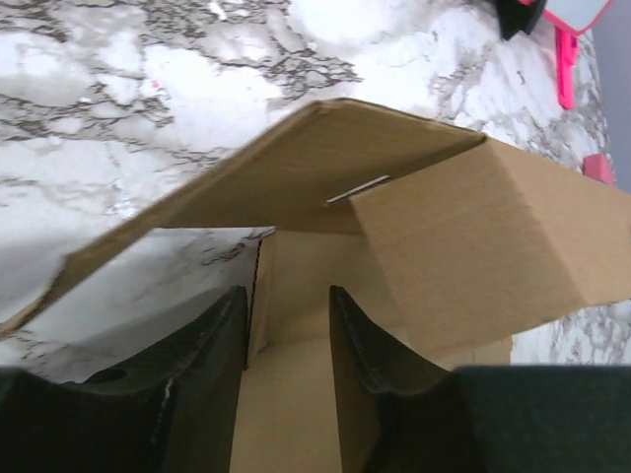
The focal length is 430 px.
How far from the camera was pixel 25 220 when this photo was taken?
12.6 centimetres

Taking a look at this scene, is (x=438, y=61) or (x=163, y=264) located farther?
(x=438, y=61)

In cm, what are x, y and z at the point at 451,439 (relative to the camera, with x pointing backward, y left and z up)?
(-3.4, -1.1, -1.6)

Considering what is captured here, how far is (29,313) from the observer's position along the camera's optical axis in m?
0.121

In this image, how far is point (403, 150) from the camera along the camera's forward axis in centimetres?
10.3

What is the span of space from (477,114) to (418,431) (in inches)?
13.36

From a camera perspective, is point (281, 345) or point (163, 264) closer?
point (163, 264)

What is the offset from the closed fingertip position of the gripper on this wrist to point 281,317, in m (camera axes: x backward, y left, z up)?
(-0.034, 0.005, -0.014)

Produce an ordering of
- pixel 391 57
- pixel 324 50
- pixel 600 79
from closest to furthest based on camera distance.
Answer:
pixel 324 50, pixel 391 57, pixel 600 79

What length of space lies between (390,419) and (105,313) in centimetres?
11.9

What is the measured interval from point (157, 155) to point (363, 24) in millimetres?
159

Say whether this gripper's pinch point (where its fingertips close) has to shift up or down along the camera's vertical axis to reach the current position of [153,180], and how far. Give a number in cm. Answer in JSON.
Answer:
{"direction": "up", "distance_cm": 4.1}

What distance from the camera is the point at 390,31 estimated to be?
0.882 ft

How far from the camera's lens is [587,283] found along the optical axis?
0.321ft

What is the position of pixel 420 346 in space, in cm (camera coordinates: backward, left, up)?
(-9.7, -2.4, -2.5)

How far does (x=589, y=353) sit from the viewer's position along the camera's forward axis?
46.5 cm

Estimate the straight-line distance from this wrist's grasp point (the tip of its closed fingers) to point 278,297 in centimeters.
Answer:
3.4

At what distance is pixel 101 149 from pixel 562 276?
141mm

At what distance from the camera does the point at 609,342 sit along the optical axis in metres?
0.518

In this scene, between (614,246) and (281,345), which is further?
(281,345)

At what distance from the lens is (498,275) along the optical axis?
0.097 meters

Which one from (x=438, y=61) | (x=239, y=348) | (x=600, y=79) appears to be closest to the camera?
(x=239, y=348)

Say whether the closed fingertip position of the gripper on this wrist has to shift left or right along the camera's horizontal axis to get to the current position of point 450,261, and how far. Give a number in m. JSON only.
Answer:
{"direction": "right", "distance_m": 0.042}

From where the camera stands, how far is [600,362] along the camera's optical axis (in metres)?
0.490

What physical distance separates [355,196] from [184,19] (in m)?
0.113

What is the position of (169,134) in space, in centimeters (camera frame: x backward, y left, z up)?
(-16.0, 5.5, 3.8)

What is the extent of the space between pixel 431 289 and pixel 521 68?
15.62 inches
